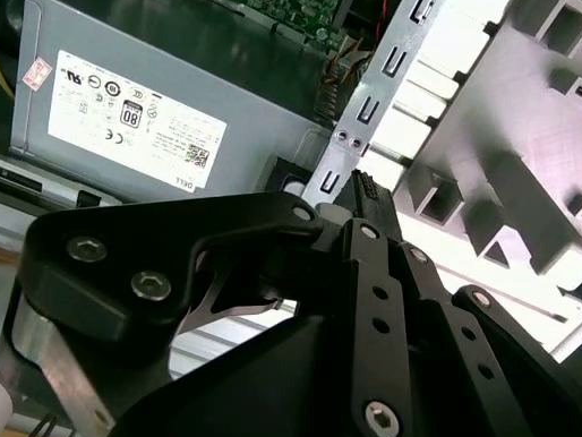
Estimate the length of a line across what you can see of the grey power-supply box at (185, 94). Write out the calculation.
Physical span ≈ 13.4 cm
Edge pixels: (18, 77), (313, 107)
Span in pixels = √((313 − 18)² + (107 − 77)²) = 297 px
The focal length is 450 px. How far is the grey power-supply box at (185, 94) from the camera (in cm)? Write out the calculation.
Distance from the camera = focal length × physical span / span in pixels = 450 × 13.4 / 297 = 20.3 cm
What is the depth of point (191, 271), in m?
0.09
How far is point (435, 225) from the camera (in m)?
0.42
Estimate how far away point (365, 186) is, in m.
0.17
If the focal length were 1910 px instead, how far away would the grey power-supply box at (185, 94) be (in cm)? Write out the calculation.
Distance from the camera = focal length × physical span / span in pixels = 1910 × 13.4 / 297 = 86.2 cm
